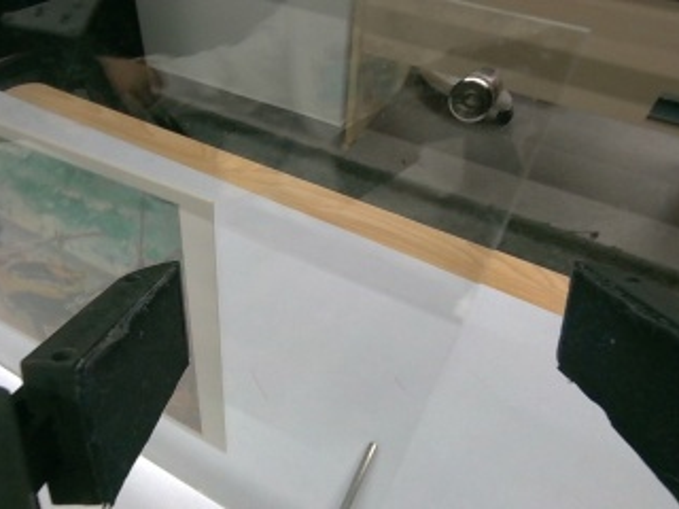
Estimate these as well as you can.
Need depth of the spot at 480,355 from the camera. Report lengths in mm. 309
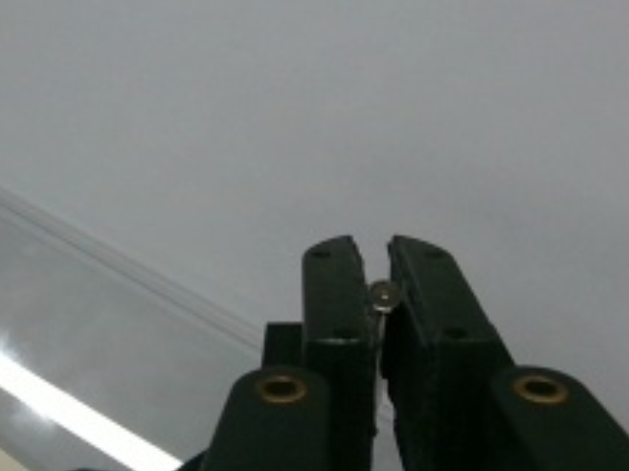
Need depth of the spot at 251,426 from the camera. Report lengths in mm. 65
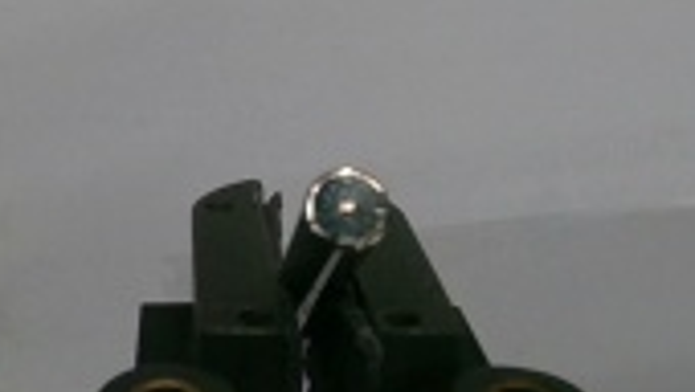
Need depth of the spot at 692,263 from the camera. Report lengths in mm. 208
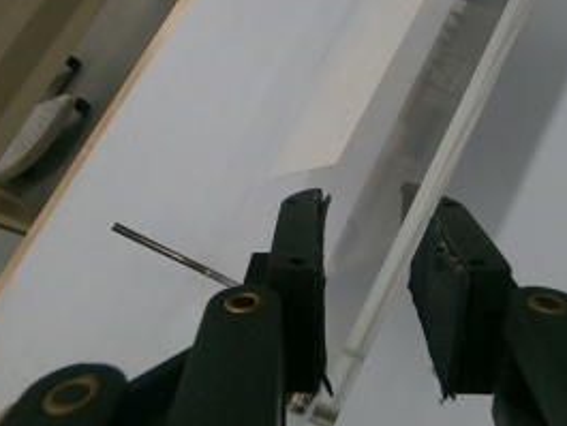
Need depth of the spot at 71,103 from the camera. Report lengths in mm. 1797
